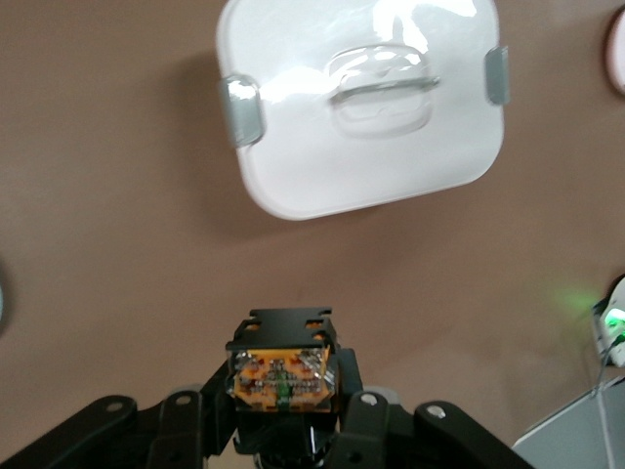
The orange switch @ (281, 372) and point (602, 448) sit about 1109 millimetres from each other.
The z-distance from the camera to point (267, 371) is 122 millimetres.
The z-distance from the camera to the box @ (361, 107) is 406 millimetres.
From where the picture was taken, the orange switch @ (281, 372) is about 121 millimetres away.
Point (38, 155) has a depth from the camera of 456 millimetres.
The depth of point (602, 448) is 877 millimetres.
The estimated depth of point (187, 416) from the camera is 107 millimetres.
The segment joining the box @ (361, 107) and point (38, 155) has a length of 391 millimetres.
